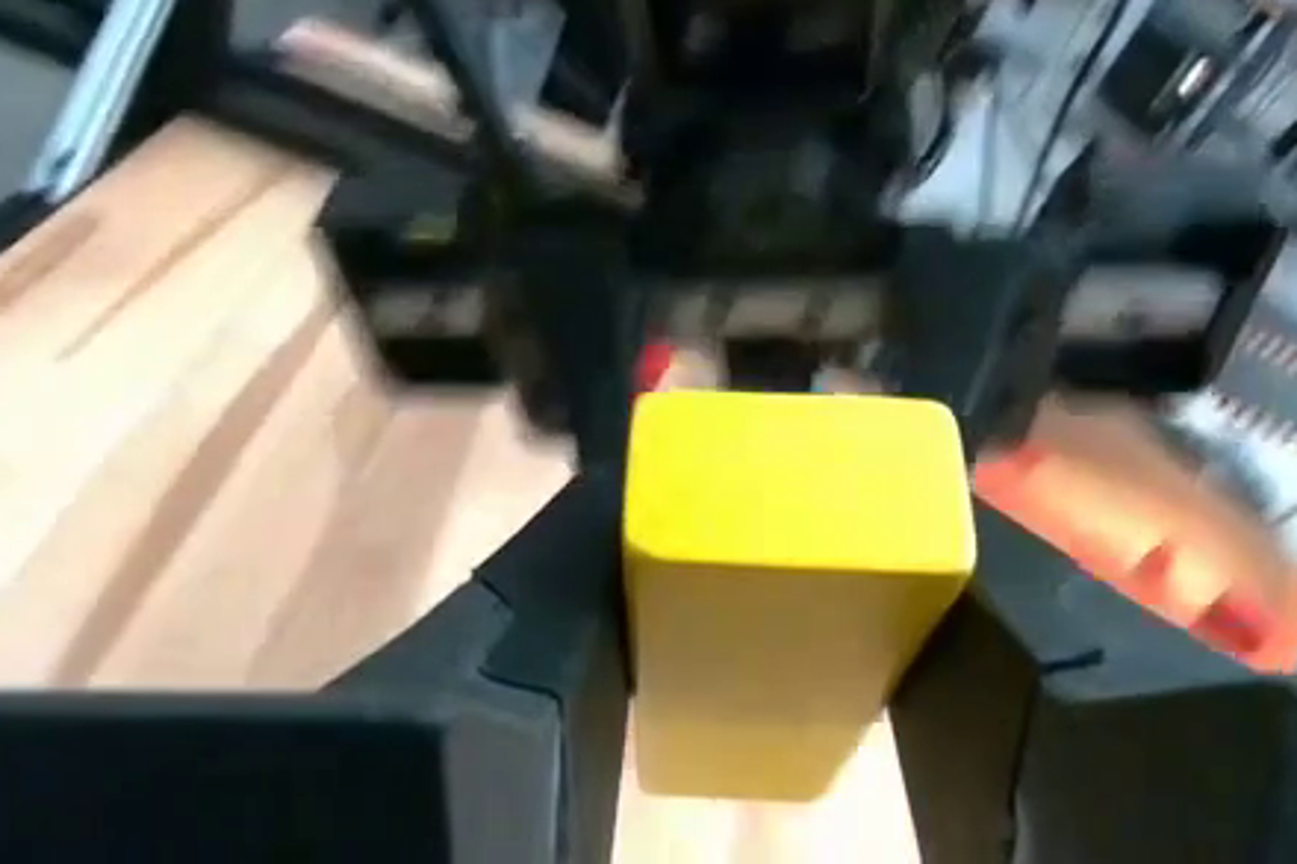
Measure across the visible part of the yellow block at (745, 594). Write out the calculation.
Real size ≈ 2.5 cm
Edges: (629, 591), (950, 602)
Size in the image = √((950 − 629)² + (602 − 591)²) = 321 px
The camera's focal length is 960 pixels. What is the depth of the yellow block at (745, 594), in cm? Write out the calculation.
Depth = focal length × real size / size in the image = 960 × 2.5 / 321 = 7.5 cm
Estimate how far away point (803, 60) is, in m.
0.180
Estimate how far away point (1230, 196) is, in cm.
16.9
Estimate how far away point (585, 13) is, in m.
0.890
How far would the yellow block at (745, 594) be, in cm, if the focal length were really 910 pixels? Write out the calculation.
Depth = focal length × real size / size in the image = 910 × 2.5 / 321 = 7.1 cm
